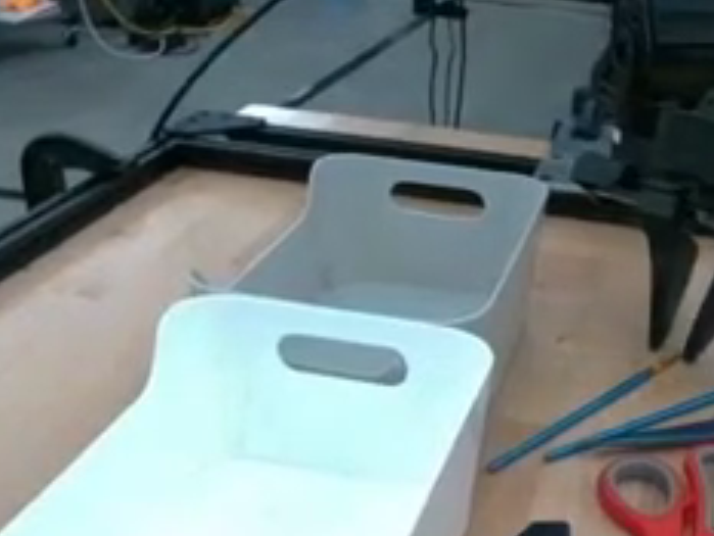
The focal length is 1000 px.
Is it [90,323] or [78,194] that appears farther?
[78,194]

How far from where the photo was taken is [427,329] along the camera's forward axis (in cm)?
40.8

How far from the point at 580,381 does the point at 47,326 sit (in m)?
0.295

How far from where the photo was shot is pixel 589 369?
0.533 metres

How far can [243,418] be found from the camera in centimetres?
45.2

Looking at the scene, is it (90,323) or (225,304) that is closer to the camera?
(225,304)

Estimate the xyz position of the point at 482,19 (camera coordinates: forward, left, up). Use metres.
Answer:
(1.359, -0.172, 0.329)

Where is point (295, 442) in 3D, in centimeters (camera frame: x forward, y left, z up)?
(44.9, 2.6, -7.8)

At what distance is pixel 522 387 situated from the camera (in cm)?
51.9

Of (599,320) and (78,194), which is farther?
(78,194)

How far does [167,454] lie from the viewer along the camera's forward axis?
42.6cm

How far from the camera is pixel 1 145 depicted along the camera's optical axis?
345.6 centimetres

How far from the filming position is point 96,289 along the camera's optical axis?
629mm

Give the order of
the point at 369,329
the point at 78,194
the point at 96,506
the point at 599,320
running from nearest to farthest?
the point at 96,506, the point at 369,329, the point at 599,320, the point at 78,194

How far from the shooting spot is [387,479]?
0.438 m

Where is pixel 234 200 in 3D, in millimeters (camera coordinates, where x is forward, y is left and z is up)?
(759, 84, 47)

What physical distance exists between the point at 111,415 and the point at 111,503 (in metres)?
0.117

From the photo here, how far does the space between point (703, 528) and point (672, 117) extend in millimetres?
209

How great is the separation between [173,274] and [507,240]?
21.0cm

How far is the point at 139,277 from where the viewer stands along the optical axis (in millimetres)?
646

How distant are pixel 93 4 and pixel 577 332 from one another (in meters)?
4.266

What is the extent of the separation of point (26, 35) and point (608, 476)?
4403 mm

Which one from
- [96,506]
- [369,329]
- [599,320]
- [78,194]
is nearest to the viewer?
[96,506]
